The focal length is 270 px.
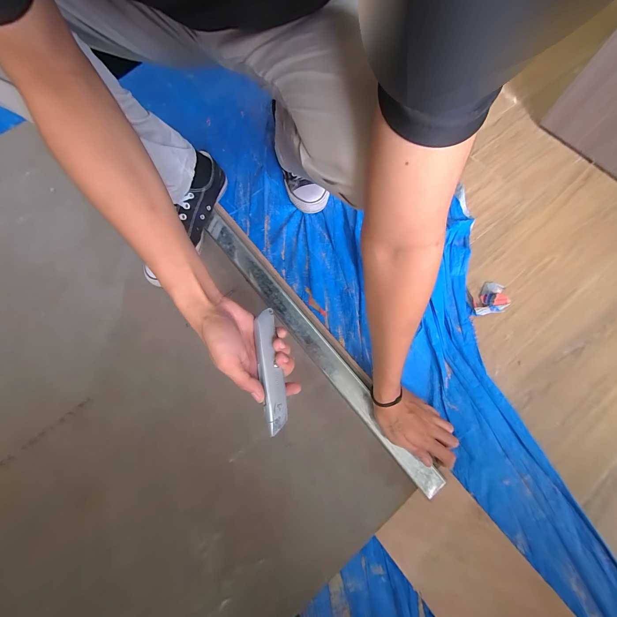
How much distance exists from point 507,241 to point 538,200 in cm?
12.7

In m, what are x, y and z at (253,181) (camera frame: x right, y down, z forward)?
(-0.122, -0.278, 0.595)

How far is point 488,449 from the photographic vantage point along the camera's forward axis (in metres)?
0.414

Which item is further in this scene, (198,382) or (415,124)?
(198,382)

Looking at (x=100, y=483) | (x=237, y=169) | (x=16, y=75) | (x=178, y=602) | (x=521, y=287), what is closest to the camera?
(x=16, y=75)

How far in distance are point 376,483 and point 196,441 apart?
281mm

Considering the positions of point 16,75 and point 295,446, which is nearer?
point 16,75

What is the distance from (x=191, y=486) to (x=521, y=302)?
63.9 cm

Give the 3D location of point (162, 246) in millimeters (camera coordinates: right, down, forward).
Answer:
(-150, -64, 279)

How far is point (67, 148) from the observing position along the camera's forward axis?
0.773 feet

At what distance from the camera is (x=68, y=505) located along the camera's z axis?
0.395 metres

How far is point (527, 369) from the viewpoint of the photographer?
46.1 cm

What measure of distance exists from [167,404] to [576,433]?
2.153ft

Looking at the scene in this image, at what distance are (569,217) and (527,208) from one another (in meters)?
0.086

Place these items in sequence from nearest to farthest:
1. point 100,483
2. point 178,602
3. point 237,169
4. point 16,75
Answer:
point 16,75 < point 178,602 < point 100,483 < point 237,169

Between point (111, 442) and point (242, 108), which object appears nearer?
point (111, 442)

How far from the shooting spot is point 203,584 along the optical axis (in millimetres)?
371

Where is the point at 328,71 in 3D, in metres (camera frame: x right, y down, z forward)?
(0.018, -0.213, 0.243)

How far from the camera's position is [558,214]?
21.98 inches

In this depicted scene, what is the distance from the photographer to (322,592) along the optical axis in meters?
0.370

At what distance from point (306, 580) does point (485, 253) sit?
2.031 ft

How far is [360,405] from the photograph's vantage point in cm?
43.3

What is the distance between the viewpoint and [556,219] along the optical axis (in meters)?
0.564
